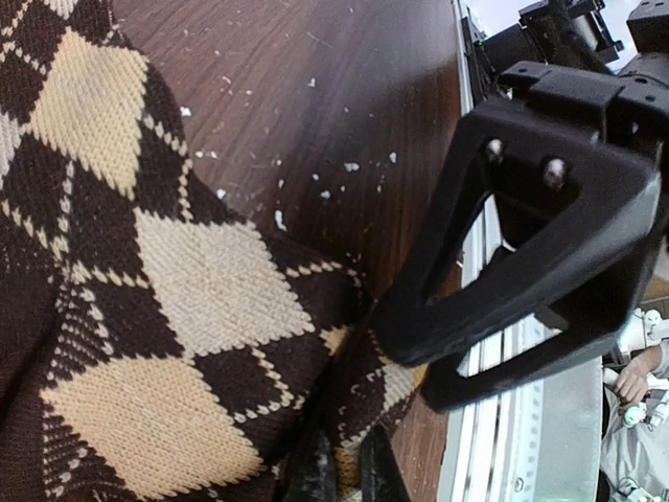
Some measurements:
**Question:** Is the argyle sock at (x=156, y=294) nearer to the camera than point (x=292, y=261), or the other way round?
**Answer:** argyle sock at (x=156, y=294)

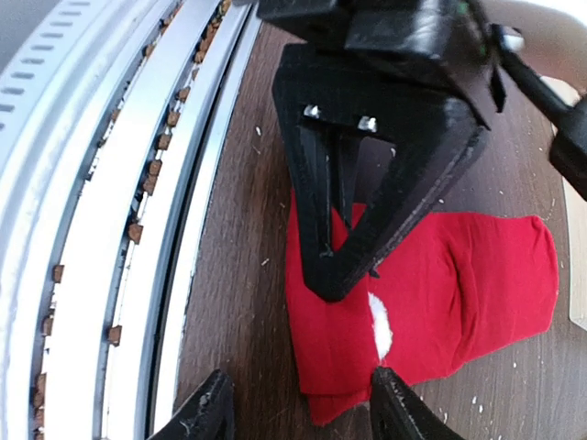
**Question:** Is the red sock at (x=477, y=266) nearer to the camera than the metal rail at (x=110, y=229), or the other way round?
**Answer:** metal rail

